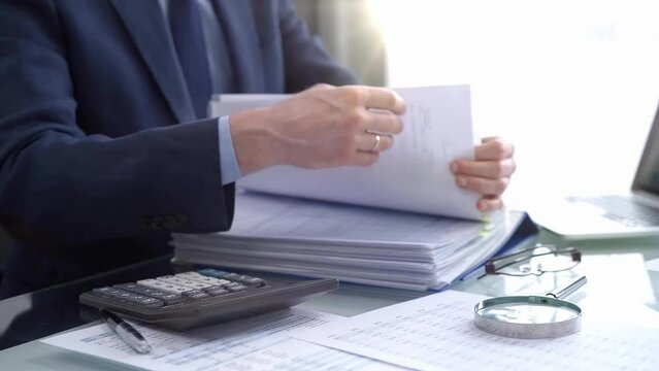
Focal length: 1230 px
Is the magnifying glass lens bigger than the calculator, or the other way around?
the calculator
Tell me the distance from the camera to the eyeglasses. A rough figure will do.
approximately 45 inches
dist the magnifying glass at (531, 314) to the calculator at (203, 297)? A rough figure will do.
approximately 10 inches
